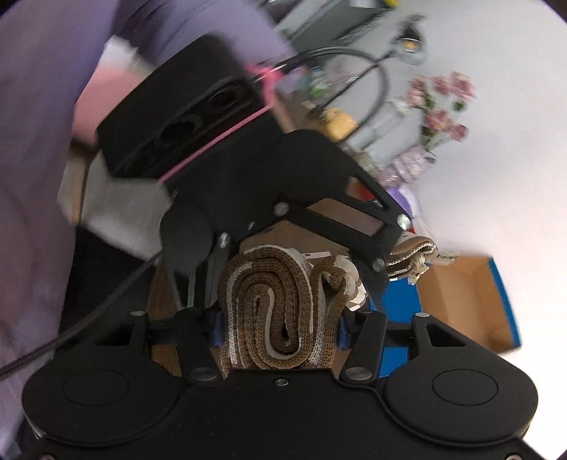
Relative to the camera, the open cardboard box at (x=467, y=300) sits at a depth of 631 mm.
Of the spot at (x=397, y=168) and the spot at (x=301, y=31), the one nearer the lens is the spot at (x=397, y=168).
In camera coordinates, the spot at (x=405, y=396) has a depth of 43 mm.
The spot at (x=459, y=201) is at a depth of 803 mm.
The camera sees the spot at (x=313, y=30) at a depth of 2247 mm.
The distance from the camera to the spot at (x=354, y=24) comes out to 2151 mm.
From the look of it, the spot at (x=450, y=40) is 1039 mm from the camera.
